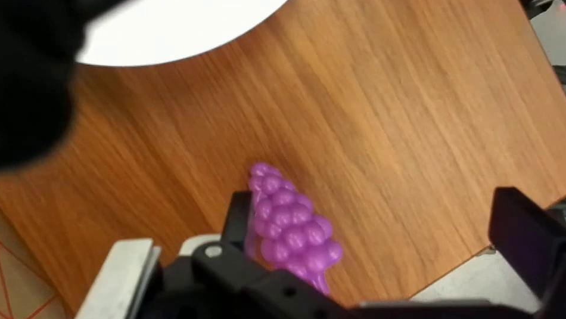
The distance between the lens and the spot at pixel x=234, y=76 is 10 in.
The spot at pixel x=394, y=182 lies at roughly 11 in from the camera.
The camera sees the spot at pixel x=494, y=47 at a depth of 11 in.
The distance from the camera to the spot at pixel x=563, y=240 is 5 in.
The spot at pixel x=214, y=186 has a depth from the camera of 11 in.
A straight line from the spot at pixel x=563, y=240 to the spot at pixel x=234, y=76 would be 8 in long.
